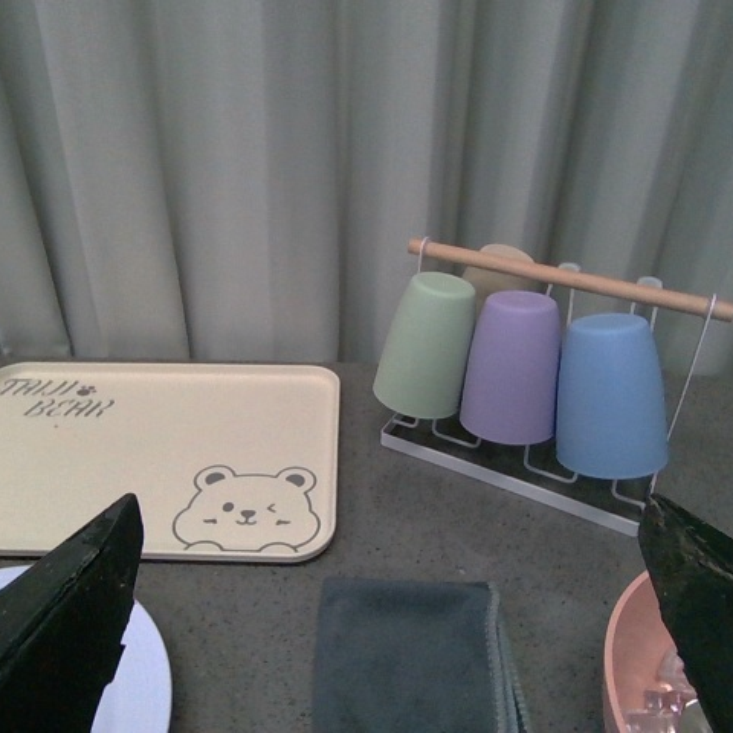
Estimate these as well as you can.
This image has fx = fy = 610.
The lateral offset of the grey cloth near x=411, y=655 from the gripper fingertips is 1.7 inches right.
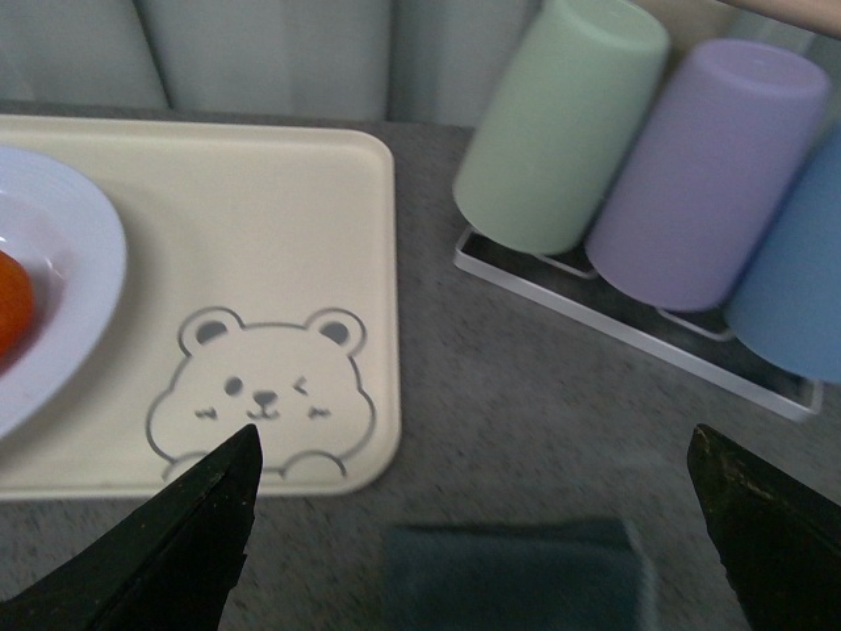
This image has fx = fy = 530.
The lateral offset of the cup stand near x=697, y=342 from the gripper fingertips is 6.3 inches right.
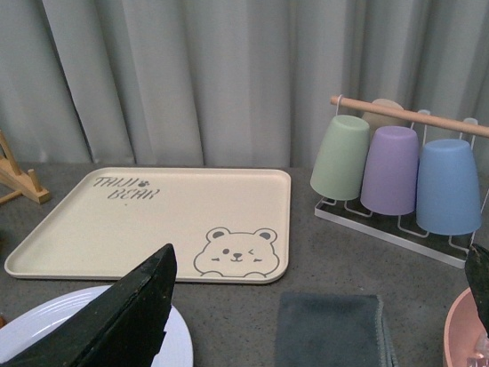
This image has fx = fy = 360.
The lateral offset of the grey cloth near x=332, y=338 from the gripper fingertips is 1.7 inches right.
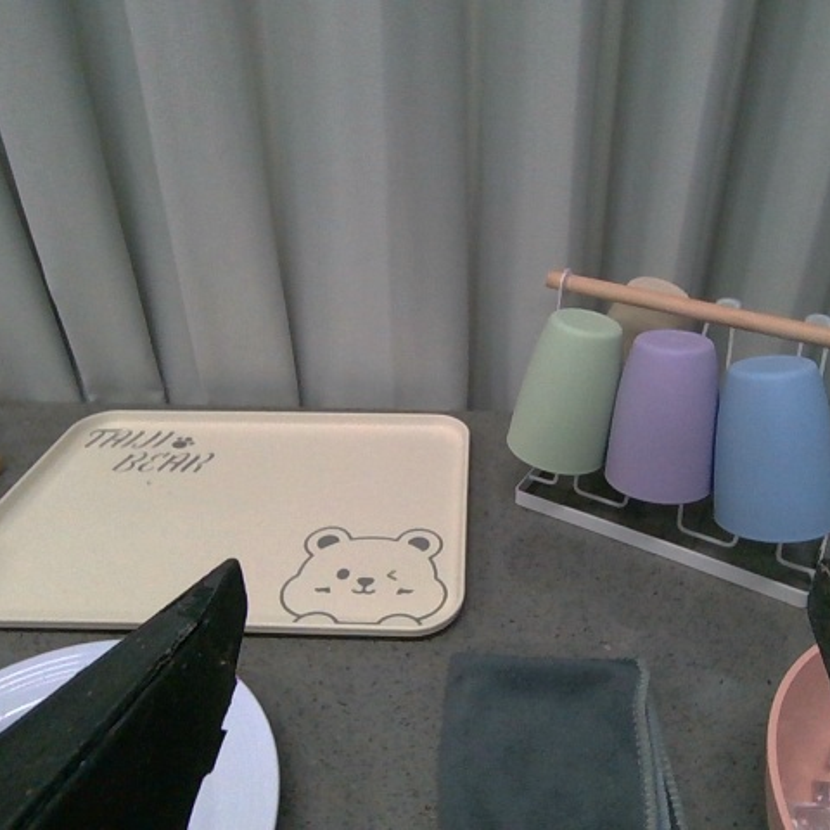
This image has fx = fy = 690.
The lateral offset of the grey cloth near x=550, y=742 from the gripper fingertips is 1.7 inches right.
